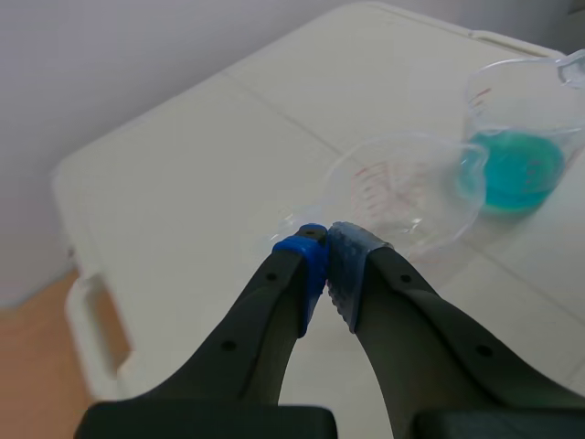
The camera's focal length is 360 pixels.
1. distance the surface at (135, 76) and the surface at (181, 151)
8.5 inches
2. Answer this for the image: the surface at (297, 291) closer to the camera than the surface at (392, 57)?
Yes
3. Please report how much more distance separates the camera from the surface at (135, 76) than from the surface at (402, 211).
9.3 inches
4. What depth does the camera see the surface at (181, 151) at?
16.9 inches
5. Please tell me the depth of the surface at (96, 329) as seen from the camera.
12.4 inches
